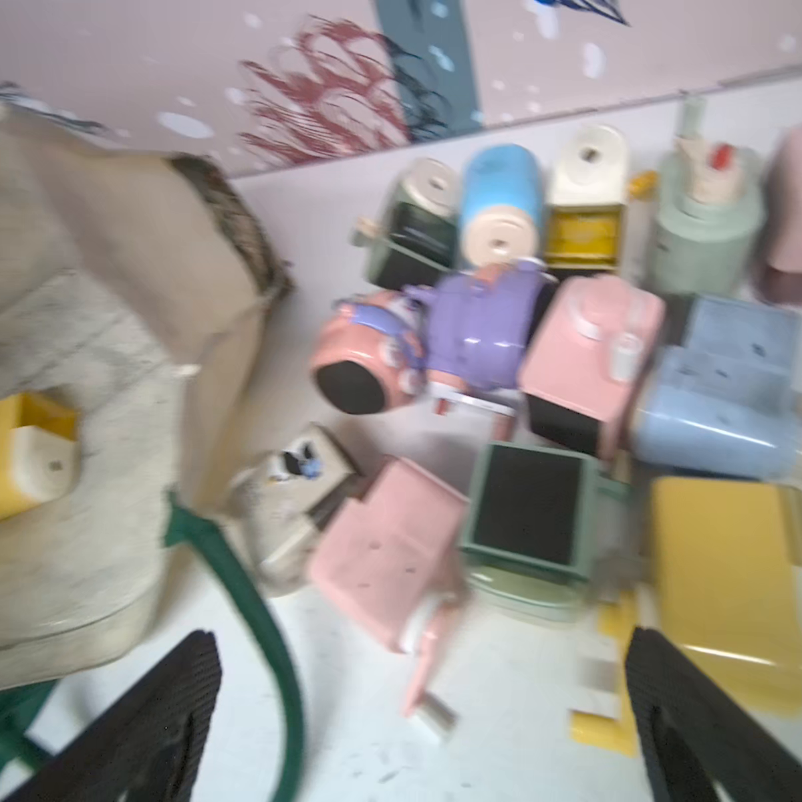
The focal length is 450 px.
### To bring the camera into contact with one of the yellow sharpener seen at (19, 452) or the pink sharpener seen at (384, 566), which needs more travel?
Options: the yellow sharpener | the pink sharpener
the yellow sharpener

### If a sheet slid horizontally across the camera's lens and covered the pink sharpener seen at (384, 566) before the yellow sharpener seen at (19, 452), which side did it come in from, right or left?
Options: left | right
right

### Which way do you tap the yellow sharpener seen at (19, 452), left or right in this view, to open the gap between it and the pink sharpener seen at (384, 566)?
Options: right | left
left

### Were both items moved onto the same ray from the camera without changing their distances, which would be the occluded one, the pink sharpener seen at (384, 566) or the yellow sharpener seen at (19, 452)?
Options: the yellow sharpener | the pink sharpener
the yellow sharpener

